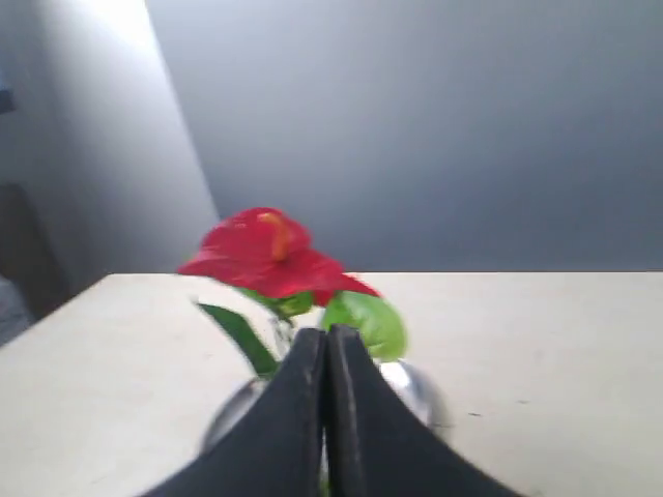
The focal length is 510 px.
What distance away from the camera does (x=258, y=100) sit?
3.208 ft

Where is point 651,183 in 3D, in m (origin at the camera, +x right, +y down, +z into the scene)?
(0.455, -0.061, 0.731)

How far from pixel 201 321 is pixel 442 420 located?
0.494 m

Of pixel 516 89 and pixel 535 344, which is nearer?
pixel 535 344

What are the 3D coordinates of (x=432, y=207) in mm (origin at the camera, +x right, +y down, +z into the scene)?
(183, -34, 908)

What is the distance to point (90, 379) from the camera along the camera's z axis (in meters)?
0.808

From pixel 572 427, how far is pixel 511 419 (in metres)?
0.056

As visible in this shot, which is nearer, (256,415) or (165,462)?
(256,415)

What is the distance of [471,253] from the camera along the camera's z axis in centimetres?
91.2

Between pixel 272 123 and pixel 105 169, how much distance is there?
1.809ft

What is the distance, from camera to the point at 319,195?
1012 millimetres

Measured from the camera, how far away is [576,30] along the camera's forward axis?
691 mm

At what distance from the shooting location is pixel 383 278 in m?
0.855

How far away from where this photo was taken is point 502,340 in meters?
0.633

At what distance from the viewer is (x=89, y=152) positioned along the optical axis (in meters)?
1.289

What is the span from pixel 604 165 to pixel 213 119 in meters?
0.715

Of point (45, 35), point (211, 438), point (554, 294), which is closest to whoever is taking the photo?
point (211, 438)
